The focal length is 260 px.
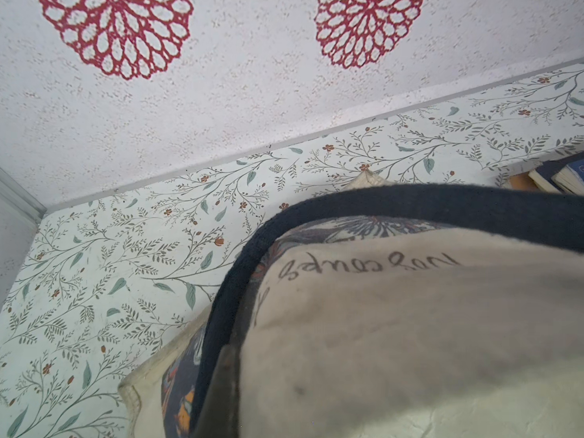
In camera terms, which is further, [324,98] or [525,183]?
[324,98]

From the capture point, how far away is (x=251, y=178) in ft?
1.573

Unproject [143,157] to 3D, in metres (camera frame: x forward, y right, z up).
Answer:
(0.498, -0.307, 0.119)

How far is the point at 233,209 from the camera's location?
1.448ft

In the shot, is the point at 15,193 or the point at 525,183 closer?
the point at 525,183

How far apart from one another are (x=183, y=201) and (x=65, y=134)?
0.245 m

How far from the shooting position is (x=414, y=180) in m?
0.433

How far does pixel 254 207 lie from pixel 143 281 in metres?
0.206

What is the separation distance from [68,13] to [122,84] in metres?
0.102

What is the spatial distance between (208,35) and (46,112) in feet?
1.004

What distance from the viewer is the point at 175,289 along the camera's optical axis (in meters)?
0.366

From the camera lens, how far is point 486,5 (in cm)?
46.8

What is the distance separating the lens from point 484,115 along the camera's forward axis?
496 mm

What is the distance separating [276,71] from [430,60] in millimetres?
274

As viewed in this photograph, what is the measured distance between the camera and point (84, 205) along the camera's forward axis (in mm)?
486

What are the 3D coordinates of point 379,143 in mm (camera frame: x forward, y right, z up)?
(490, 146, 122)

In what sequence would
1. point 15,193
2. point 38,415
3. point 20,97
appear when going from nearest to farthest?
point 38,415, point 20,97, point 15,193

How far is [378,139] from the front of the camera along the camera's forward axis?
1.631ft

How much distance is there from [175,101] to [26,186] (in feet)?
1.248

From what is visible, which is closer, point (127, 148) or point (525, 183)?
point (525, 183)

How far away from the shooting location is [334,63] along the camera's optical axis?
1.539ft

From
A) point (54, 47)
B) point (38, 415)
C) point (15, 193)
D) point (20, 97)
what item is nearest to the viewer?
point (38, 415)

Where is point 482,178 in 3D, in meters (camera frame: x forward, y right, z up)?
(0.424, 0.259, 0.053)
